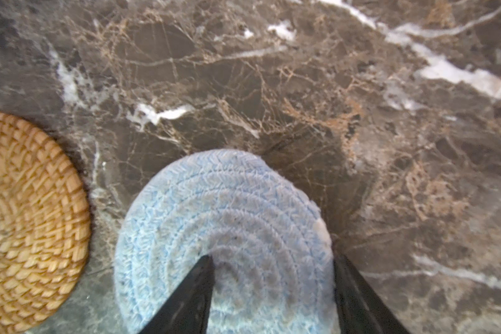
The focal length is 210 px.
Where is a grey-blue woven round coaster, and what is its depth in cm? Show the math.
Pixel: (227, 212)
Endpoints: (117, 241), (331, 241)
Size in the image = 331 − 117 = 214 px
Actual size ≈ 9.9 cm
Depth = focal length × actual size / size in the image = 210 × 9.9 / 214 = 9.7 cm
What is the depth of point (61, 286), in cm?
10.2
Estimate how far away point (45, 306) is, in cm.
10.3
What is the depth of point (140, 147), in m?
0.103
